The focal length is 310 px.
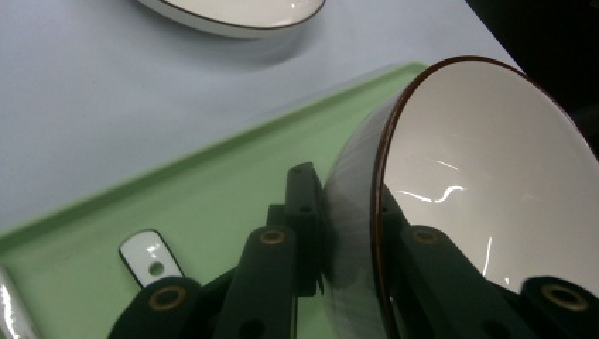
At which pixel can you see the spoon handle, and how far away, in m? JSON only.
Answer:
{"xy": [150, 257], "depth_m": 0.136}

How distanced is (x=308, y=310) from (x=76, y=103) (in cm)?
16.2

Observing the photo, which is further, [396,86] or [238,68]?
[396,86]

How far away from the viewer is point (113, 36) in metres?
0.18

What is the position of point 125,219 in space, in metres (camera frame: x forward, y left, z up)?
(0.141, 0.081, -0.023)

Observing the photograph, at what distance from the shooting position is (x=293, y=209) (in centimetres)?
7.8

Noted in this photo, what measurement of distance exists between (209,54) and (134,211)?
114mm

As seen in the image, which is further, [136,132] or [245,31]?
[245,31]

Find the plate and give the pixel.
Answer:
[232, 14]

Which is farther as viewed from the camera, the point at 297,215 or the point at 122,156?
the point at 122,156

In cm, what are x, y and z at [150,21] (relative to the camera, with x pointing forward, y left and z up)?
(19.2, 9.4, 9.3)

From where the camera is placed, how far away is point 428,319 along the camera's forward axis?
0.05 meters

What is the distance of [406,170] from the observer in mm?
123

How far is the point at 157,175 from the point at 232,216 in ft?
0.14

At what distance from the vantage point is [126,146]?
6.24 inches

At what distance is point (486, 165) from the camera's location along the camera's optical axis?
0.378 ft

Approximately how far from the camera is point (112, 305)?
0.13 meters

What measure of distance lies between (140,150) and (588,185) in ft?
0.62

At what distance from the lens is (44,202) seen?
5.28 inches
